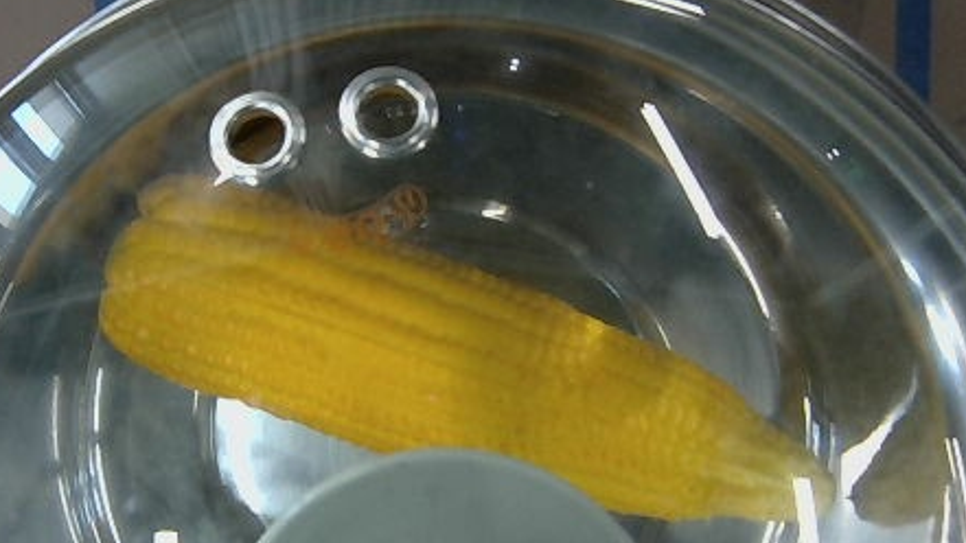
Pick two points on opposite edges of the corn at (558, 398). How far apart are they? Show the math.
Physical size ≈ 17.6 cm
Opposite edges: (113, 250), (834, 490)
Size in the image = √((834 − 113)² + (490 − 250)²) = 760 px
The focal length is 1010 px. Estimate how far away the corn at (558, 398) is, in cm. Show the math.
Distance from the camera = focal length × physical size ÷ size in the image = 1010 × 17.6 ÷ 760 = 23.4 cm
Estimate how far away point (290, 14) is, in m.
0.191
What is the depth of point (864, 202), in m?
0.188
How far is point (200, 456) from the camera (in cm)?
29.1
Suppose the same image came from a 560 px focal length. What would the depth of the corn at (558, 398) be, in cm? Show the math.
Distance from the camera = focal length × physical size ÷ size in the image = 560 × 17.6 ÷ 760 = 13.0 cm
